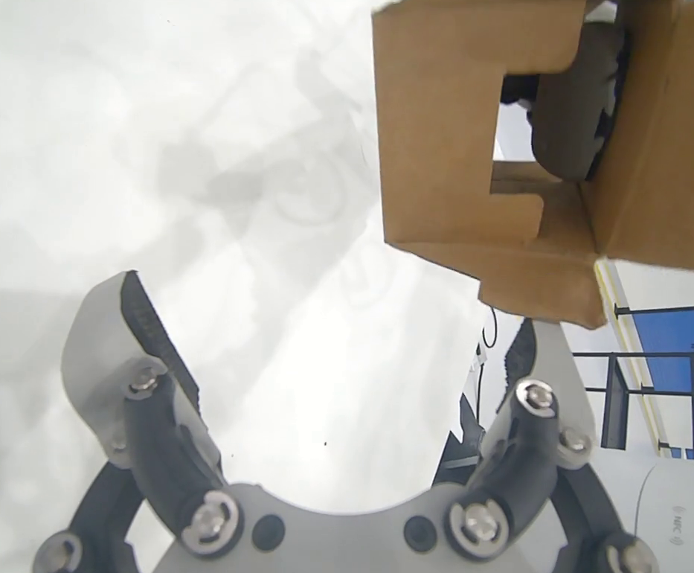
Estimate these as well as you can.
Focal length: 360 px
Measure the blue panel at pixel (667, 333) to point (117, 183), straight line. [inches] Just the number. 168.3
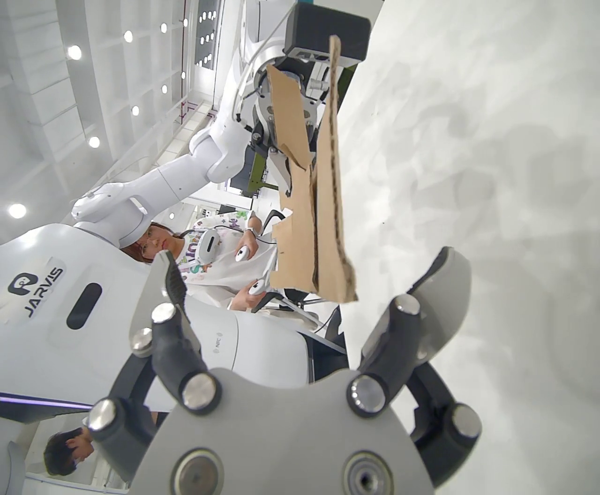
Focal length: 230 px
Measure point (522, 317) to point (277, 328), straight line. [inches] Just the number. 18.1
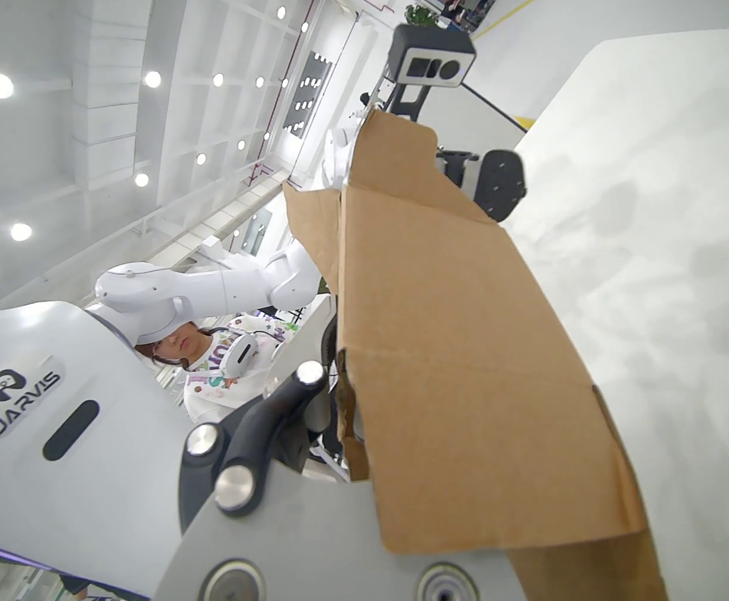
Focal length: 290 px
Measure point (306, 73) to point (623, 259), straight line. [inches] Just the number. 264.3
